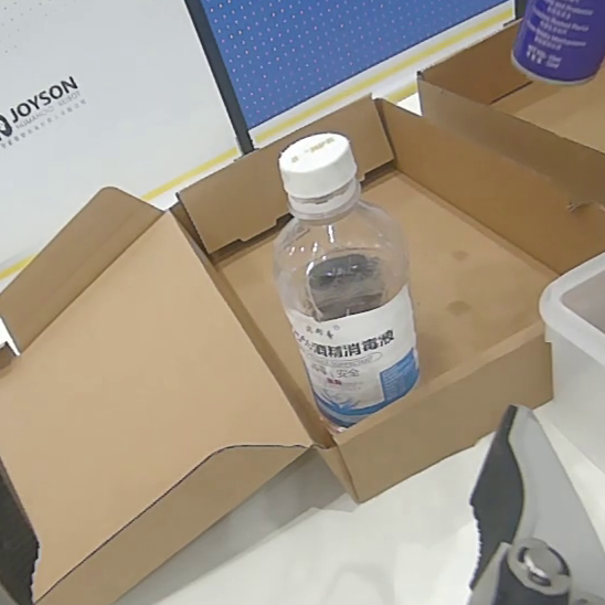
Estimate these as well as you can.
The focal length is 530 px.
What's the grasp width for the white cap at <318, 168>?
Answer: ~3.0 cm
